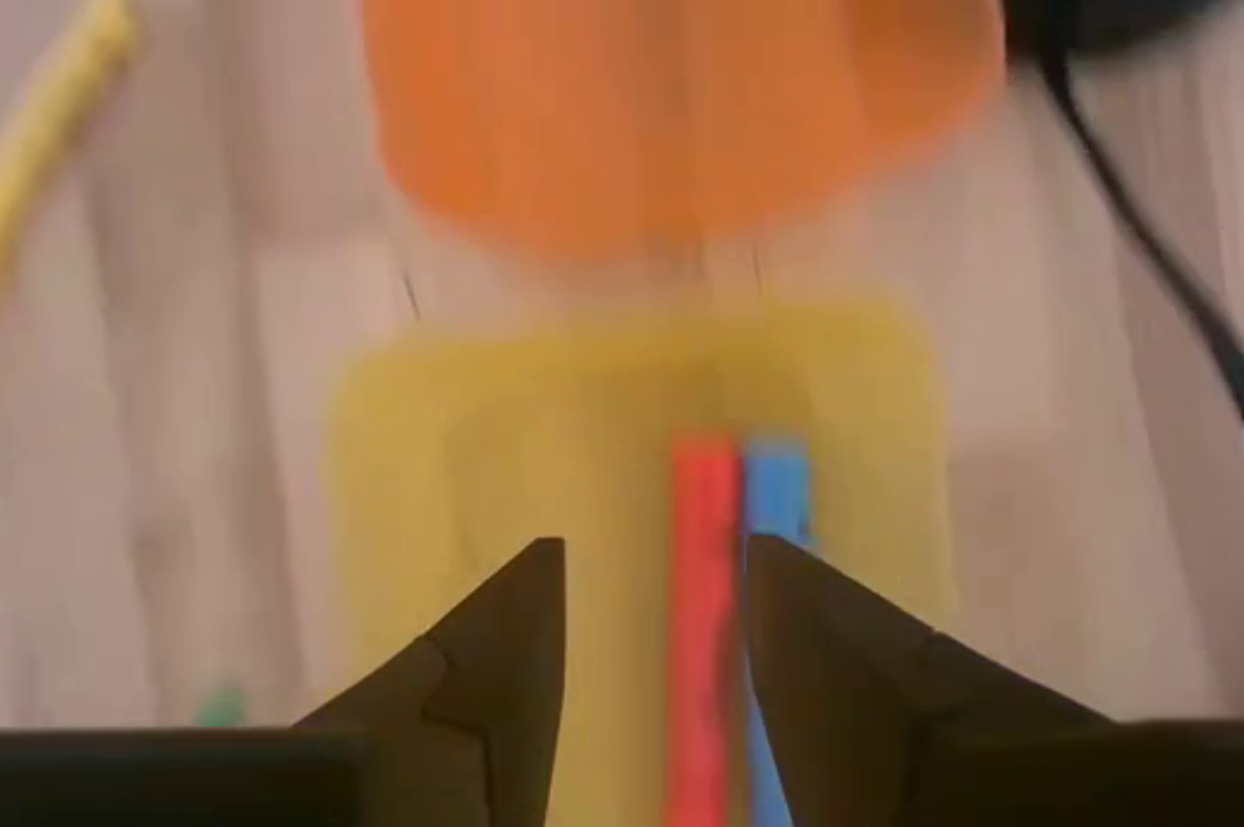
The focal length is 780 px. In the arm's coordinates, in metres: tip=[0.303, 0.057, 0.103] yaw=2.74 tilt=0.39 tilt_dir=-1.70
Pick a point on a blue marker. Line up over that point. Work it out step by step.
Blue marker: at (778, 517)
Where the gripper would land: (669, 509)
Gap right in the picture ≈ 0.030 m
Gap up in the picture ≈ -0.001 m
Picture right, in the arm's axes = (cos(yaw), sin(yaw)) = (cos(2.74), sin(2.74)) = (-0.920, 0.391)
Picture up, in the arm's axes = (-sin(yaw), cos(yaw)) = (-0.391, -0.920)
Move = gap right × picture right + gap up × picture up = 0.030 × (-0.920, 0.391) + (-0.001) × (-0.391, -0.920) = (-0.027, 0.013) m
New position = tip + move = (0.303, 0.057) + (-0.027, 0.013) = (0.276, 0.070) m
Length of the move = √((-0.027)² + 0.013²) = 0.030 m
Lined up before moving (within 0.02 m)? 0.030 ≥ 0.02, so no
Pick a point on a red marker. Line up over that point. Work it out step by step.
Red marker: at (702, 627)
Where the gripper would land: (669, 509)
Gap right in the picture ≈ 0.009 m
Gap up in the picture ≈ -0.031 m
Picture right, in the arm's axes = (cos(yaw), sin(yaw)) = (cos(2.74), sin(2.74)) = (-0.920, 0.391)
Picture up, in the arm's axes = (-sin(yaw), cos(yaw)) = (-0.391, -0.920)
Move = gap right × picture right + gap up × picture up = 0.009 × (-0.920, 0.391) + (-0.031) × (-0.391, -0.920) = (0.004, 0.032) m
New position = tip + move = (0.303, 0.057) + (0.004, 0.032) = (0.307, 0.089) m
Length of the move = √(0.004² + 0.032²) = 0.032 m
Lined up before moving (within 0.02 m)? 0.032 ≥ 0.02, so no
